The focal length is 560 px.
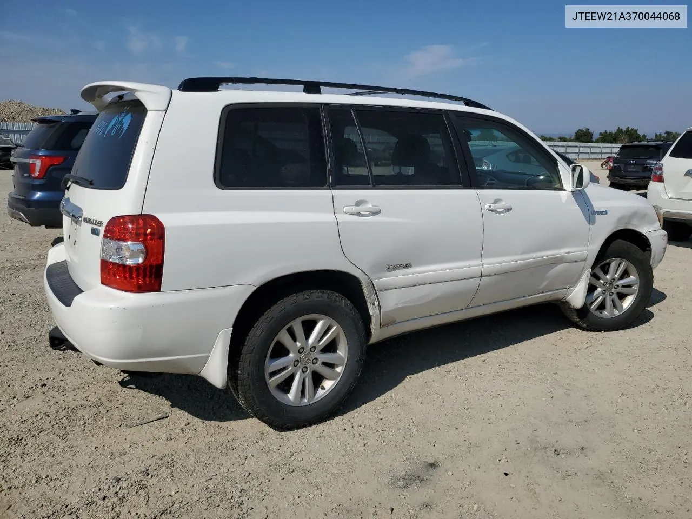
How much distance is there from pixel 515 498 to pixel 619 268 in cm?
266

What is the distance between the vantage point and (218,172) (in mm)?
2783

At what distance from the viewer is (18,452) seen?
2855 millimetres

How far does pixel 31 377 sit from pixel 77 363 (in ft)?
1.03

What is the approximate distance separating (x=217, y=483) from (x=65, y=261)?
5.52 feet

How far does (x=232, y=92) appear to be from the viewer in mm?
2947

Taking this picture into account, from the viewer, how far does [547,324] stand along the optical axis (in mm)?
4859

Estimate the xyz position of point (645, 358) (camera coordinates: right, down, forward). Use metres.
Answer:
(2.21, 0.73, 4.12)

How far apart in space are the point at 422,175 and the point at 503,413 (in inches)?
60.0

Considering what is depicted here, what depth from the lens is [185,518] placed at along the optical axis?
7.91ft

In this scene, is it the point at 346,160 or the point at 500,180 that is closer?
the point at 346,160

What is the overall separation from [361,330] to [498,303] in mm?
1236

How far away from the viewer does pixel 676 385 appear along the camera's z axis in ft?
12.1

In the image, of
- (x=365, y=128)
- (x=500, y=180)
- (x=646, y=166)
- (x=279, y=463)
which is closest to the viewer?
(x=279, y=463)

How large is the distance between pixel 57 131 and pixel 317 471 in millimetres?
6070

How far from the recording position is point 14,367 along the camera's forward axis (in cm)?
380

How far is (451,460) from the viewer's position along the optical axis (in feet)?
9.36

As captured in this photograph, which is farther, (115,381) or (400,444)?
(115,381)

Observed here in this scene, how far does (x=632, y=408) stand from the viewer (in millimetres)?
3379

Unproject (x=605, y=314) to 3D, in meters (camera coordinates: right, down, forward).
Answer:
(2.12, 0.45, 4.58)

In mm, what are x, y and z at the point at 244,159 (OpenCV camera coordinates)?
(-525, -517, 2885)

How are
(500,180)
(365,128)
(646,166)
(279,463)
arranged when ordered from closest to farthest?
(279,463) < (365,128) < (500,180) < (646,166)

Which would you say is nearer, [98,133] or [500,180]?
[98,133]
